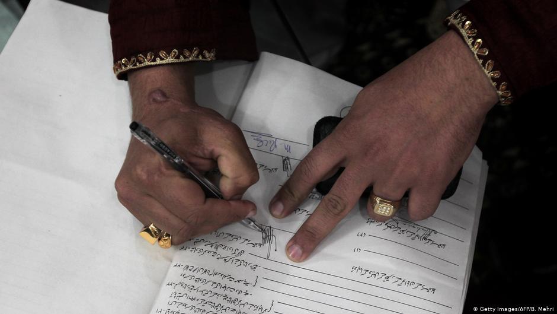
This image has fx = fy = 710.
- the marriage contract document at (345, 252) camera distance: 57.5 centimetres
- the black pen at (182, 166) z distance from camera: 52.2 centimetres
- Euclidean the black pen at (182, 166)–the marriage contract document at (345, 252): 15.2 centimetres
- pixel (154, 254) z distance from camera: 57.3 centimetres
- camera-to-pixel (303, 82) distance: 62.9 centimetres
